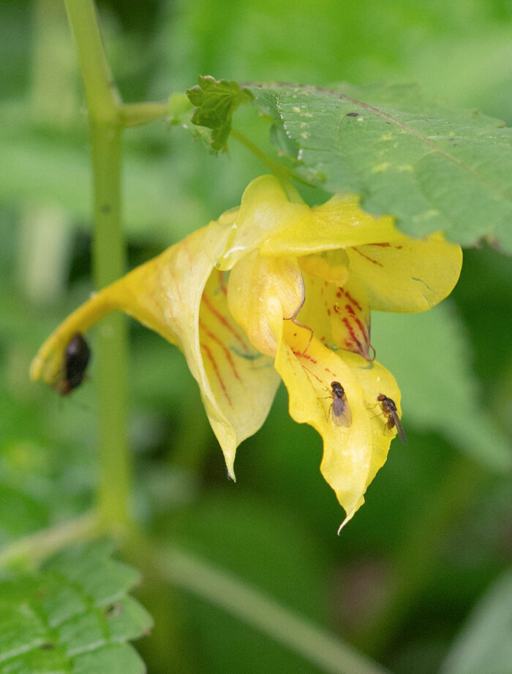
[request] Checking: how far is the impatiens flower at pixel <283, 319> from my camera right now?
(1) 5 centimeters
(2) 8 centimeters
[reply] 2
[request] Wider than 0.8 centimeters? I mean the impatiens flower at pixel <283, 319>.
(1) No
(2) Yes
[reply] 2
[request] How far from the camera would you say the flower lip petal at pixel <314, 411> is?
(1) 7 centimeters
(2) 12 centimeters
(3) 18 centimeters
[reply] 1
